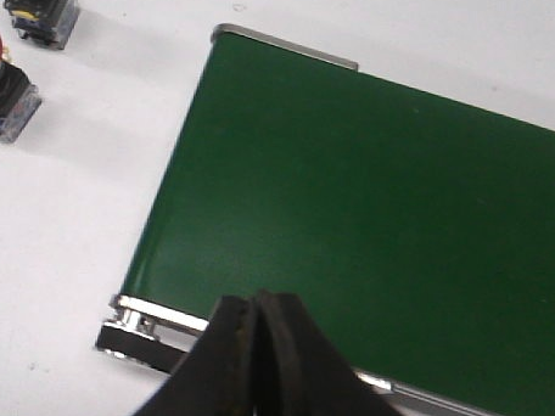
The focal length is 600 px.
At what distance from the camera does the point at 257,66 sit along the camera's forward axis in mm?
315

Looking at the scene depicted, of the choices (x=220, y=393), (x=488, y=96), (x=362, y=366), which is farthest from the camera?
(x=488, y=96)

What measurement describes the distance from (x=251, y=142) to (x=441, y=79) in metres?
0.17

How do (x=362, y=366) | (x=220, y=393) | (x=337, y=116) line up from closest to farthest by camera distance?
(x=220, y=393) < (x=362, y=366) < (x=337, y=116)

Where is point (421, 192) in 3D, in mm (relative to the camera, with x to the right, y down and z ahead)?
(72, -8, 302)

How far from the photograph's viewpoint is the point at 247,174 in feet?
0.96

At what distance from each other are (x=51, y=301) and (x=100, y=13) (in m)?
0.19

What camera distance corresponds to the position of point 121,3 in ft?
1.31

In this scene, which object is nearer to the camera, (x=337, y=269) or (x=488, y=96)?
(x=337, y=269)

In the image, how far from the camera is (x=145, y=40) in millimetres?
392

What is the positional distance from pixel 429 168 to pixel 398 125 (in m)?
0.03

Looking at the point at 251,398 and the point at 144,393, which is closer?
the point at 251,398

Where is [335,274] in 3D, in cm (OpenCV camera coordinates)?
(2.7, 3.1, 28.2)

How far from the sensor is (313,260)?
0.28m

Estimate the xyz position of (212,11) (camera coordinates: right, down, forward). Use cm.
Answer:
(-4.5, -13.4, 40.6)

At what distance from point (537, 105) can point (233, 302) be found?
1.171 ft

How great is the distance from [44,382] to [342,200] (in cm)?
18.4

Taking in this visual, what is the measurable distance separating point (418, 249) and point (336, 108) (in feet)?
0.27

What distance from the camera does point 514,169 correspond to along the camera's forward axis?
1.025 ft

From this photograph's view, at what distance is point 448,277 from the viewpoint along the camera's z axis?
0.29m

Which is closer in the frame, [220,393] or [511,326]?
[220,393]

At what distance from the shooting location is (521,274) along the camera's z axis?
29.4 centimetres

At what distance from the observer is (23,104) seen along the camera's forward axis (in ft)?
1.14
